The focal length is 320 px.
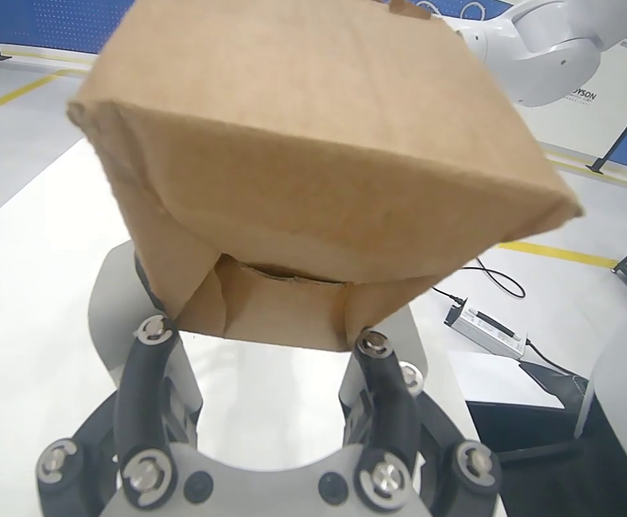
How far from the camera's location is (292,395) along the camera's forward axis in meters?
0.300

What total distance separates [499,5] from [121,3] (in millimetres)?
2908

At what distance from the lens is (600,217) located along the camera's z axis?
2.414 meters

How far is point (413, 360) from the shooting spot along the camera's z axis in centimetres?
10.2

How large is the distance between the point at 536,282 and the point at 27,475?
192.9cm

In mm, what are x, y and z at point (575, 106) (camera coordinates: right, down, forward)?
(2322, -1346, 2970)

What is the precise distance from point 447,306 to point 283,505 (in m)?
1.414

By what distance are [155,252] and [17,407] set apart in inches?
10.87

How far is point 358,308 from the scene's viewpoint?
0.319 feet

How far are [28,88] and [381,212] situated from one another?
309.1 centimetres

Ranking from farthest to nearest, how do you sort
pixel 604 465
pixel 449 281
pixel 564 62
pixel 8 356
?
pixel 449 281, pixel 604 465, pixel 564 62, pixel 8 356

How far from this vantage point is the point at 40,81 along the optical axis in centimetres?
212.3

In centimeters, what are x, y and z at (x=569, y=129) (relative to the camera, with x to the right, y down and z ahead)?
(237.4, -119.2, 311.7)

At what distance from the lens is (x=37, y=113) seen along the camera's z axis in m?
1.742

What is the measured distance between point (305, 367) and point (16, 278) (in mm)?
328

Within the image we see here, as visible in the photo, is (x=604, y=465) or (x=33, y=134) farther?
(x=33, y=134)

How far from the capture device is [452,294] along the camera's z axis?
4.668 feet

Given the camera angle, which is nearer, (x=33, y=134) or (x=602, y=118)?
(x=33, y=134)

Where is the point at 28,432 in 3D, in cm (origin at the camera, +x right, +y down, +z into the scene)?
(-22.0, 13.6, 20.6)

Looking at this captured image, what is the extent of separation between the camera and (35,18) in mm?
2213

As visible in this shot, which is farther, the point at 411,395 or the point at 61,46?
the point at 61,46

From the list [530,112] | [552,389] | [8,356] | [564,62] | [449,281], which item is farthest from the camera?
[530,112]

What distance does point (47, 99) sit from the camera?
6.287 ft
